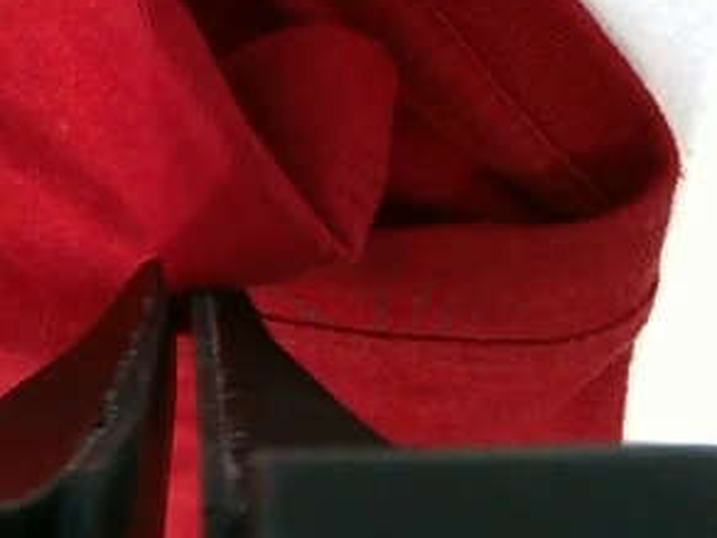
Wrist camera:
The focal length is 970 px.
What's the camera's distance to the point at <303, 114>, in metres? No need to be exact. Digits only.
0.14
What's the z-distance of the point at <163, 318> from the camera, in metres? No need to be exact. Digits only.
0.12
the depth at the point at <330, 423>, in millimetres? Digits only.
86
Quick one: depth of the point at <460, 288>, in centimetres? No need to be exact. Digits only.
16
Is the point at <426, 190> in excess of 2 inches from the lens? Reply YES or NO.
YES
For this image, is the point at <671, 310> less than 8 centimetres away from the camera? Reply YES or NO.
NO
